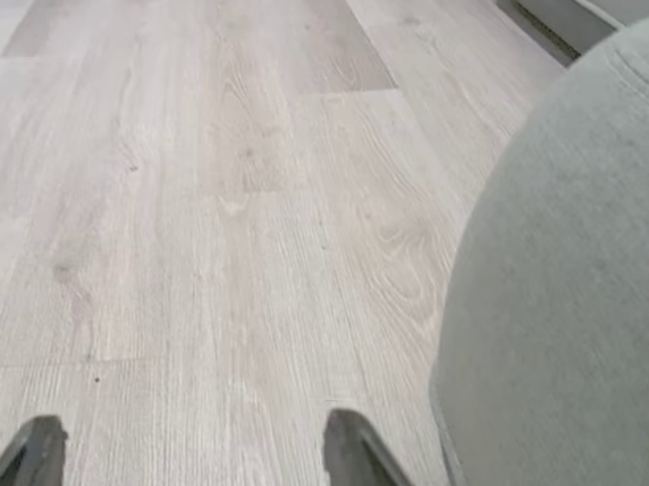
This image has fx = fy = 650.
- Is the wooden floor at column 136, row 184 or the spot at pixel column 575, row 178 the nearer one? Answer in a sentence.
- Looking at the wooden floor at column 136, row 184 and the spot at pixel column 575, row 178, what sits nearer the lens is the spot at pixel column 575, row 178.
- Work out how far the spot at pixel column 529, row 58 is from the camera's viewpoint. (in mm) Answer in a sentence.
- The distance from the camera to the spot at pixel column 529, row 58 is 1288 millimetres.
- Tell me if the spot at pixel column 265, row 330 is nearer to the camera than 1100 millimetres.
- Yes
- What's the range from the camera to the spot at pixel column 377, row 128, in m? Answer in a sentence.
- The z-distance from the camera to the spot at pixel column 377, row 128 is 1.062 metres.
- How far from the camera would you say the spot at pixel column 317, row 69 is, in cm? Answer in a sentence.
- From the viewpoint of this photo, the spot at pixel column 317, row 69 is 127.5 centimetres away.
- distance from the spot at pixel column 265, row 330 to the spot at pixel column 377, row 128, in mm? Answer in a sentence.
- The segment joining the spot at pixel column 265, row 330 and the spot at pixel column 377, row 128 has a length of 487 millimetres.
